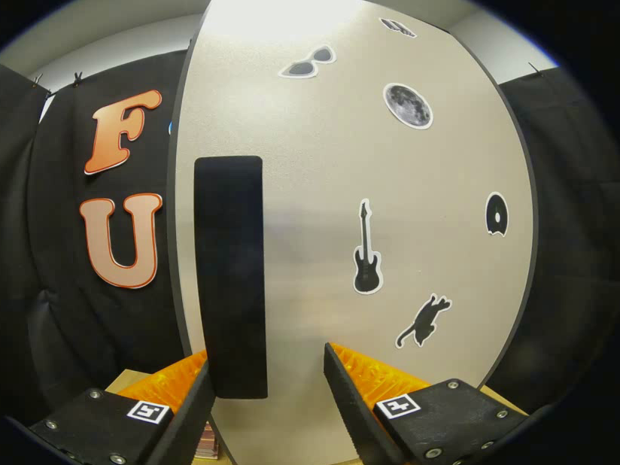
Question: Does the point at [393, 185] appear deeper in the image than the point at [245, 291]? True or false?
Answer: true

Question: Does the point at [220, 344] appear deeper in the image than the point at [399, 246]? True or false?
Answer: false

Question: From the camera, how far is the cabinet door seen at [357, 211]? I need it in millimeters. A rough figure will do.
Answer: 149

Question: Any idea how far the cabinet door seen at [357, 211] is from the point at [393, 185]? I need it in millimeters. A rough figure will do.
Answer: 35

